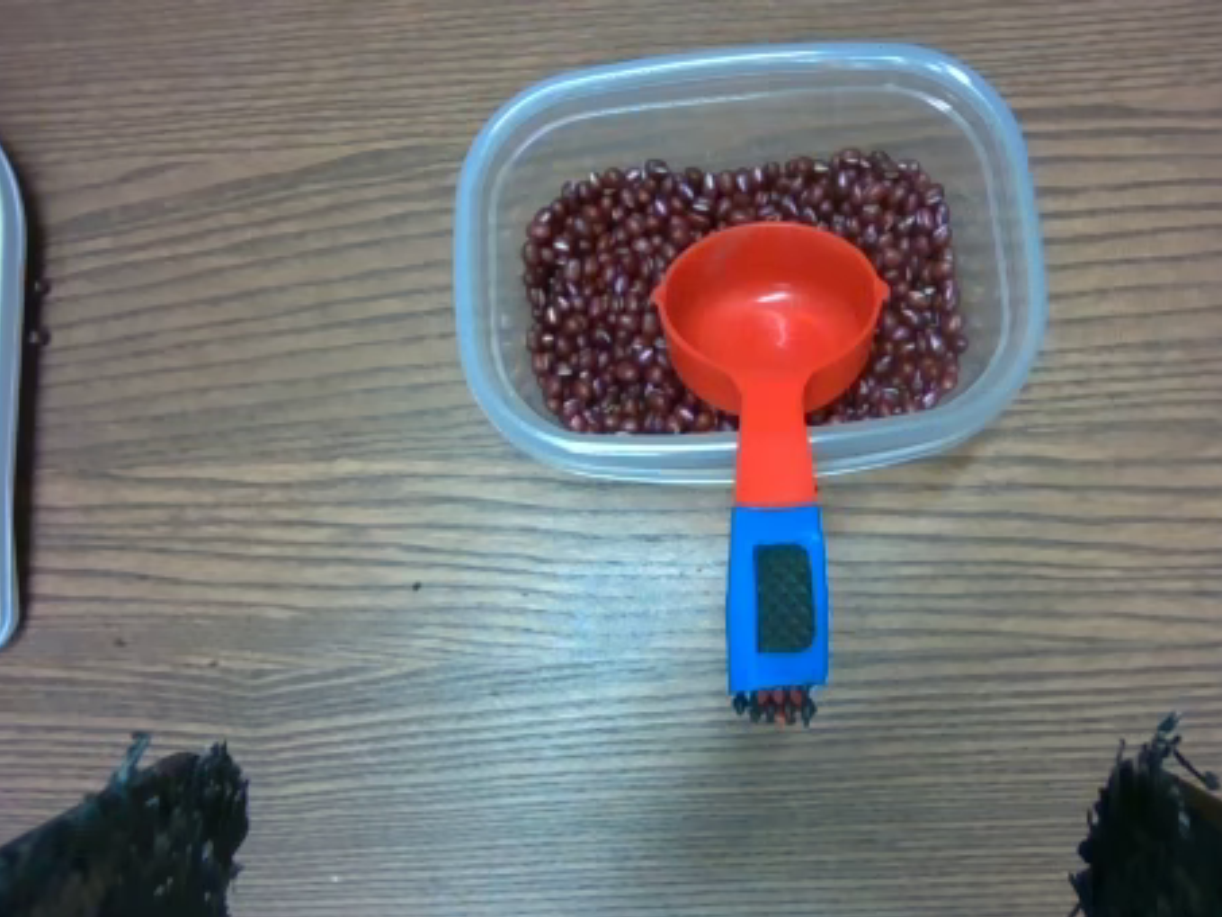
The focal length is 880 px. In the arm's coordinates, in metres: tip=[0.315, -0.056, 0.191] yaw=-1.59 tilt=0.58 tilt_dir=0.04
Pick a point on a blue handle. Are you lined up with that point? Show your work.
Blue handle: at (775, 602)
Spot straight below the gripper: (702, 675)
Error right in the picture ≈ 0.018 m
Error up in the picture ≈ 0.023 m
Picture right, in the arm's axes = (cos(yaw), sin(yaw)) = (cos(-1.59), sin(-1.59)) = (-0.019, -1.000)
Picture up, in the arm's axes = (-sin(yaw), cos(yaw)) = (1.000, -0.019)
Move = error right × picture right + error up × picture up = 0.018 × (-0.019, -1.000) + 0.023 × (1.000, -0.019) = (0.023, -0.018) m
New position = tip + move = (0.315, -0.056) + (0.023, -0.018) = (0.338, -0.074) m
Length of the move = √(0.023² + (-0.018)²) = 0.029 m
Lined up (within 0.02 m)? 0.029 ≥ 0.02, so no
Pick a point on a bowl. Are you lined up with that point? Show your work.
Bowl: at (745, 106)
Spot straight below the gripper: (702, 675)
Error right in the picture ≈ 0.014 m
Error up in the picture ≈ 0.166 m
Picture right, in the arm's axes = (cos(yaw), sin(yaw)) = (cos(-1.59), sin(-1.59)) = (-0.019, -1.000)
Picture up, in the arm's axes = (-sin(yaw), cos(yaw)) = (1.000, -0.019)
Move = error right × picture right + error up × picture up = 0.014 × (-0.019, -1.000) + 0.166 × (1.000, -0.019) = (0.166, -0.017) m
New position = tip + move = (0.315, -0.056) + (0.166, -0.017) = (0.481, -0.073) m
Length of the move = √(0.166² + (-0.017)²) = 0.167 m
Lined up (within 0.02 m)? 0.167 ≥ 0.02, so no
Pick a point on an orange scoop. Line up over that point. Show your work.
Orange scoop: at (770, 295)
Spot straight below the gripper: (702, 675)
Error right in the picture ≈ 0.023 m
Error up in the picture ≈ 0.122 m
Picture right, in the arm's axes = (cos(yaw), sin(yaw)) = (cos(-1.59), sin(-1.59)) = (-0.019, -1.000)
Picture up, in the arm's axes = (-sin(yaw), cos(yaw)) = (1.000, -0.019)
Move = error right × picture right + error up × picture up = 0.023 × (-0.019, -1.000) + 0.122 × (1.000, -0.019) = (0.122, -0.025) m
New position = tip + move = (0.315, -0.056) + (0.122, -0.025) = (0.437, -0.081) m
Length of the move = √(0.122² + (-0.025)²) = 0.125 m
Already lined up (within 0.02 m)? 0.125 ≥ 0.02, so no
